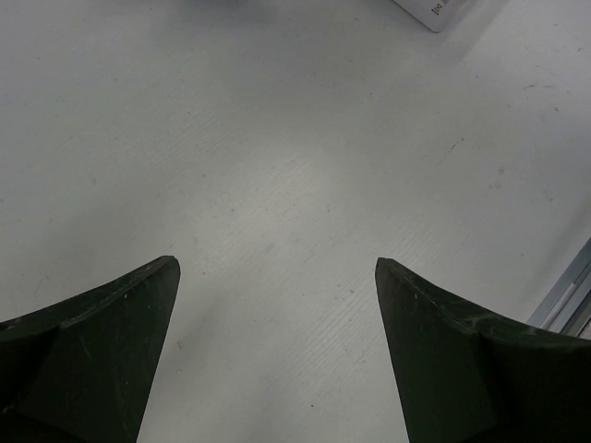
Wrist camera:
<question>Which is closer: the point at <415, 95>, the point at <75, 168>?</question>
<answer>the point at <75, 168></answer>
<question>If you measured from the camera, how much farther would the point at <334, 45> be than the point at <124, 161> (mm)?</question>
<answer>49 mm</answer>
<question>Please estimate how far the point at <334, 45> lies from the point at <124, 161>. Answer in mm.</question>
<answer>224 mm</answer>
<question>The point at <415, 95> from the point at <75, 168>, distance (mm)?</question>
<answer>314 mm</answer>
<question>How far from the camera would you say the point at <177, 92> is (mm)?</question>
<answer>319 mm</answer>
